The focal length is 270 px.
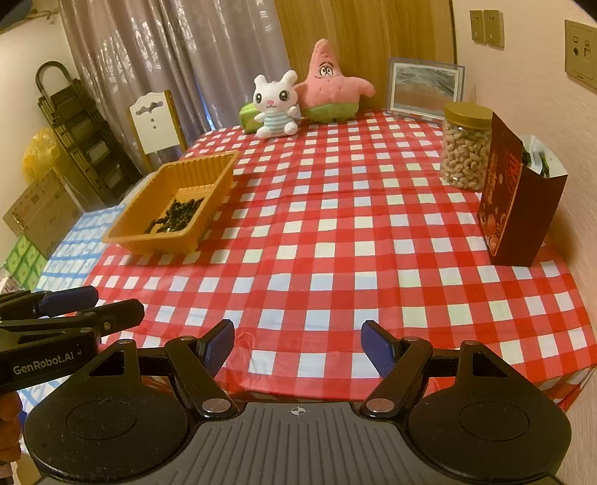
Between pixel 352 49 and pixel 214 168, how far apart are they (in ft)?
1.733

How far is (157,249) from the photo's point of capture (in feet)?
1.449

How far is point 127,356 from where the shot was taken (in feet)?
0.234

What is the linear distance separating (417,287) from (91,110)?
2630 mm

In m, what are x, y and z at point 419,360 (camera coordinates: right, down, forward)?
(0.037, 0.032, 0.076)

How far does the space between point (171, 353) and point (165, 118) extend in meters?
1.785

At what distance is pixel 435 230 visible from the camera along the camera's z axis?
0.368 m

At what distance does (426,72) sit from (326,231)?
0.544m

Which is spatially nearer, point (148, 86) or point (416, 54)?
point (416, 54)

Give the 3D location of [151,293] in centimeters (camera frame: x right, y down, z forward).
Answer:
(-23.3, 5.5, 39.7)

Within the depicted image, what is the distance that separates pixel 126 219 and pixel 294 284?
0.374m

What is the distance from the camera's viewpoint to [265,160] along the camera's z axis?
24.90 inches

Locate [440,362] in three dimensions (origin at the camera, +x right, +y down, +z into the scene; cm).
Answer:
(4.8, 3.5, 8.1)

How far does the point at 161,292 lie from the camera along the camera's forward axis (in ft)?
1.292

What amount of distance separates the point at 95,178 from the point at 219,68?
1.293m

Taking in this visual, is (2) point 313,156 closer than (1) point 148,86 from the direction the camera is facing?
Yes

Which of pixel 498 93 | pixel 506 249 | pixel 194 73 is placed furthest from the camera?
pixel 194 73

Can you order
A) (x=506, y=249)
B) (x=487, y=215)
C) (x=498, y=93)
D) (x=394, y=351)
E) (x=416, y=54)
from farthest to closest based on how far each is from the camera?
(x=416, y=54) → (x=498, y=93) → (x=487, y=215) → (x=506, y=249) → (x=394, y=351)

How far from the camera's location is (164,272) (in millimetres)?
424

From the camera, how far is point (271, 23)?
1162 mm

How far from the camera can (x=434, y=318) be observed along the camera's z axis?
10.87 inches

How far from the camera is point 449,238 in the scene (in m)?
0.351

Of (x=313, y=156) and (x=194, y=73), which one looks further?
(x=194, y=73)
